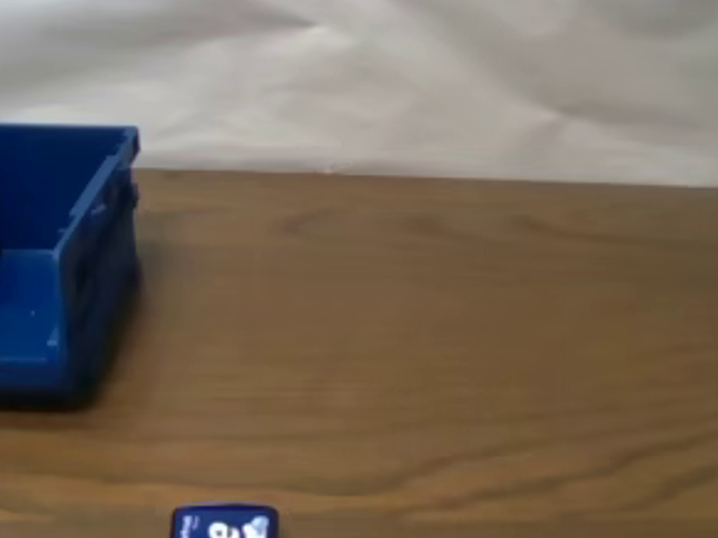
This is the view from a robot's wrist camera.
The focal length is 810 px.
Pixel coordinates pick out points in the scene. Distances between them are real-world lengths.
Going straight from the spot at 524,173 to the spot at 156,223 covers 28.6 cm.
Of the spot at 156,223 and the spot at 127,149, the lower depth value goes to the spot at 127,149.
The spot at 455,292 appears at a camera distance of 48.7 cm.
